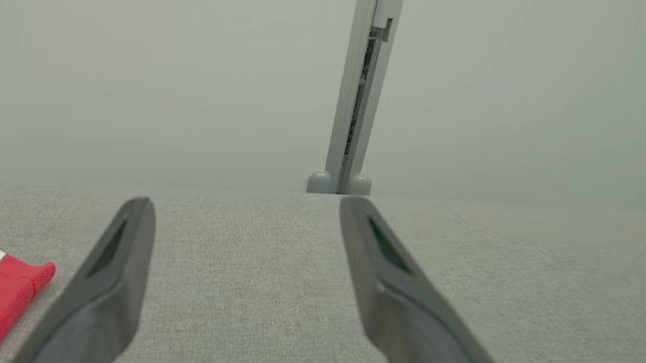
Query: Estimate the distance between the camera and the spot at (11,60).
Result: 593 millimeters
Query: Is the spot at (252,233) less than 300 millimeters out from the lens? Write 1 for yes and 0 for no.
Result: 0
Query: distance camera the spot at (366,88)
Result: 753 millimeters
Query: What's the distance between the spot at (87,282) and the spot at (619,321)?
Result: 367 millimeters
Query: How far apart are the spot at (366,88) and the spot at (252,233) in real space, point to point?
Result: 452 millimeters
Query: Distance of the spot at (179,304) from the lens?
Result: 274 millimeters
